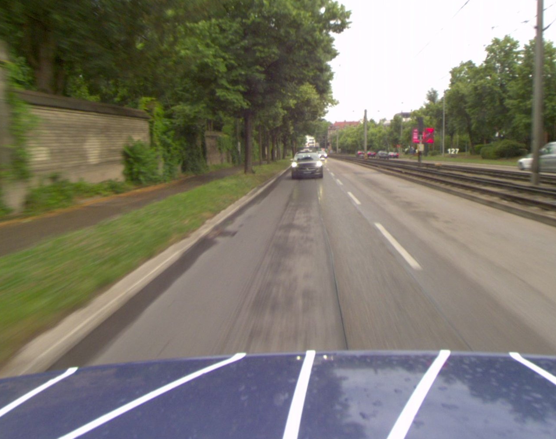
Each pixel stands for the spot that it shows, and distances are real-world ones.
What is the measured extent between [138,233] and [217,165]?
21.2 meters

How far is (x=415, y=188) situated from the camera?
1589 cm

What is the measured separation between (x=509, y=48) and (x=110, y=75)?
50.6 meters

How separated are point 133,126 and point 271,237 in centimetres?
881

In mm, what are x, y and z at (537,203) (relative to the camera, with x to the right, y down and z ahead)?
(7641, -443, 11124)

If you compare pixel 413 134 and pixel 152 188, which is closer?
pixel 152 188

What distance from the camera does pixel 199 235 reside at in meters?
7.80

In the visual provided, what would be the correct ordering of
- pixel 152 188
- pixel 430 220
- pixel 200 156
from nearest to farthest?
pixel 430 220
pixel 152 188
pixel 200 156

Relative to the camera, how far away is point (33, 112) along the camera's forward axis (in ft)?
29.2

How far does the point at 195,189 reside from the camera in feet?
49.2

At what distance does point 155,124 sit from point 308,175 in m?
8.19

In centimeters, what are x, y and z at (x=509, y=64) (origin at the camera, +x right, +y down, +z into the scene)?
(2995, -1972, 4640)

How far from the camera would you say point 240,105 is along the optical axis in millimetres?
15897

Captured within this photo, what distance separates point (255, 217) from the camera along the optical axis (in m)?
10.0

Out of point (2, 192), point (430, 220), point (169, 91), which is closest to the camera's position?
point (2, 192)

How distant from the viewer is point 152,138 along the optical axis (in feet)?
51.6

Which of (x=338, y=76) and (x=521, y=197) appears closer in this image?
(x=521, y=197)

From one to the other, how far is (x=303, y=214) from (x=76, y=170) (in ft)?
19.9

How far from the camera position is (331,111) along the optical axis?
34361 mm

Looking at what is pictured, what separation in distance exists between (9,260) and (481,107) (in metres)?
54.6

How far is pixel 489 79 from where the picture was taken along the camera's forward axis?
47.7 meters

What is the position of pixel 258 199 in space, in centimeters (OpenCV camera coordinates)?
(-62, -71, 1370)

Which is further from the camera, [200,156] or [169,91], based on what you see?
[200,156]
